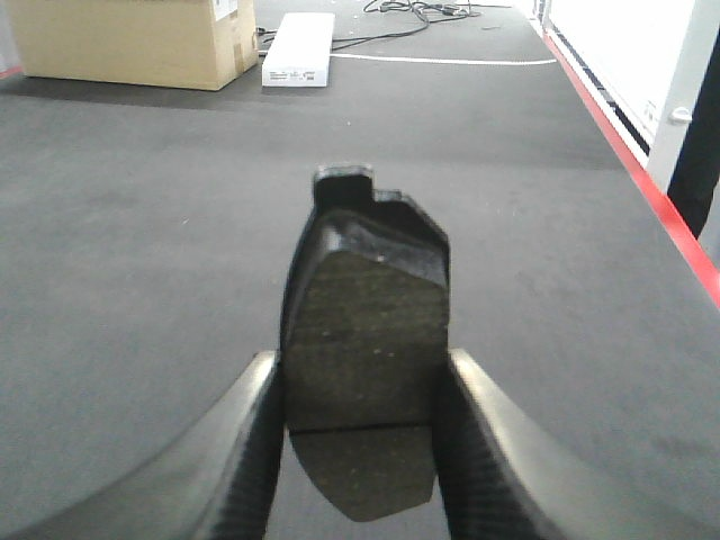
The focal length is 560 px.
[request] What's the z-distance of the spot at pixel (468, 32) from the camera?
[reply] Approximately 161.4 centimetres
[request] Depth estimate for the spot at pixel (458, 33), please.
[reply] Approximately 159.8 centimetres
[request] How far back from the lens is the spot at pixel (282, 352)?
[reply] Approximately 11.9 centimetres
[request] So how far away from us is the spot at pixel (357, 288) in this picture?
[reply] Approximately 11.0 centimetres
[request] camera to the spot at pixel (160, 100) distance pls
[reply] Approximately 107.7 centimetres
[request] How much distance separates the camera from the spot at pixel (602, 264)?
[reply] Approximately 61.7 centimetres
